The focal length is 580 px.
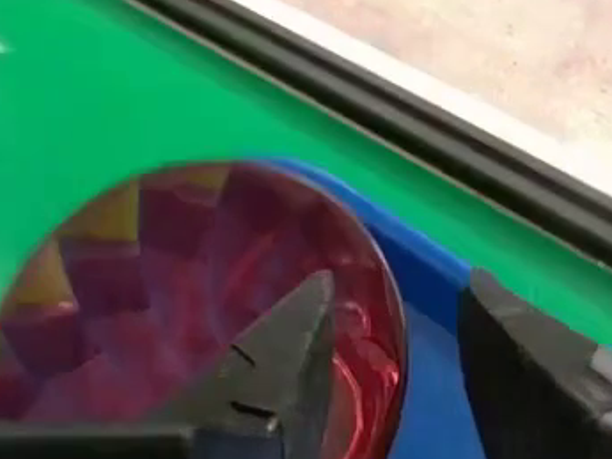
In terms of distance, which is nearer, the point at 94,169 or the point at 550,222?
the point at 550,222

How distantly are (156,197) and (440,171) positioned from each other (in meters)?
0.157

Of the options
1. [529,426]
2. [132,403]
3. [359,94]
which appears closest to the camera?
[529,426]

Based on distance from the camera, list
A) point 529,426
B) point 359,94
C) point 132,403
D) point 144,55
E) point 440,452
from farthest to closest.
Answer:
1. point 144,55
2. point 359,94
3. point 440,452
4. point 132,403
5. point 529,426

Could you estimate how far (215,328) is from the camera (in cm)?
12.3

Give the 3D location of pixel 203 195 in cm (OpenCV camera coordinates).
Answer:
(-2.2, -0.7, 12.8)

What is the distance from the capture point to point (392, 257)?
0.750 ft

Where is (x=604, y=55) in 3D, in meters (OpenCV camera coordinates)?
(0.692, -0.404, 1.268)

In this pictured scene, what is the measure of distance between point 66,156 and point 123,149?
0.029 meters

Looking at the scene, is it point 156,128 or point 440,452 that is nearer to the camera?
point 440,452

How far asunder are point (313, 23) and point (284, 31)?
17 millimetres

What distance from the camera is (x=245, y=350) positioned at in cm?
7.5

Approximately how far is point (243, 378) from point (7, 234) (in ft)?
0.816

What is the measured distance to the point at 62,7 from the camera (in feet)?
1.099

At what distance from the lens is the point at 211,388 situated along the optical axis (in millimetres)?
66

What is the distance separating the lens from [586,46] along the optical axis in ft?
4.219

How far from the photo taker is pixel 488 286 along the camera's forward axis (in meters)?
0.097

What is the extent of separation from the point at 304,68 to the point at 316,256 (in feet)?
0.588

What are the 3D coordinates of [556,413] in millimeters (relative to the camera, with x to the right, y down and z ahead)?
(30, 22, 67)

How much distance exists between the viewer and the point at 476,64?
51.18 inches

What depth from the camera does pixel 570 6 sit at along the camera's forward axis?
134.2 cm

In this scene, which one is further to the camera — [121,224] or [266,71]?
[266,71]

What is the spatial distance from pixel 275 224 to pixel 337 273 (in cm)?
1.8
